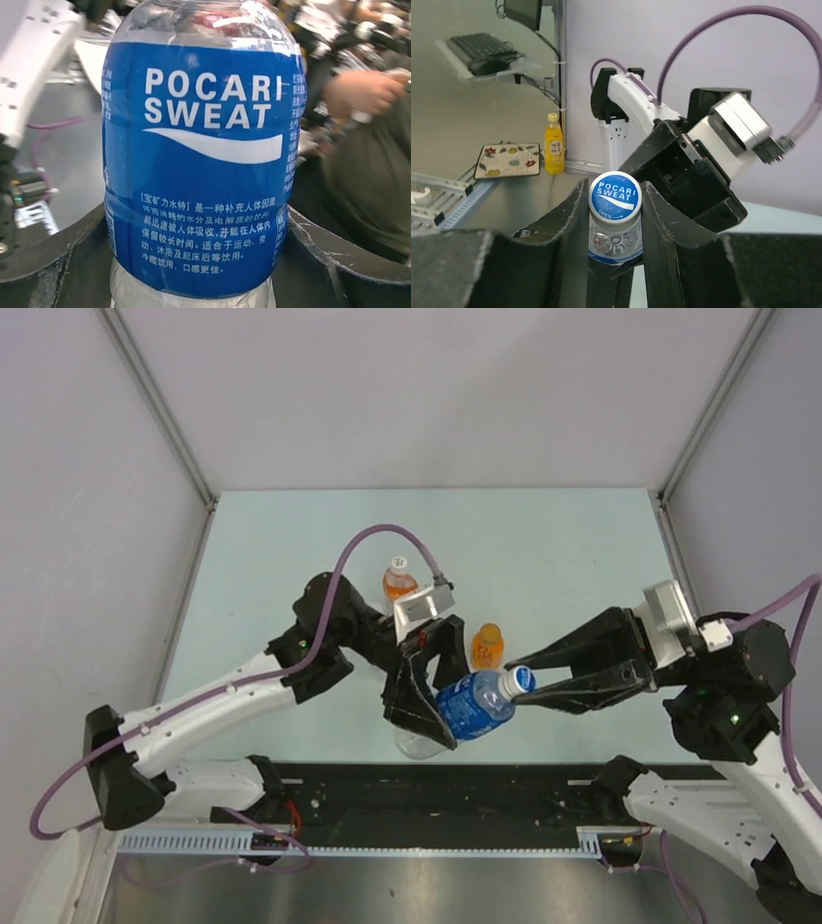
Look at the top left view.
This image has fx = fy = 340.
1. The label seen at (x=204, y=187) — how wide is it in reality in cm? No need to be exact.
5 cm.
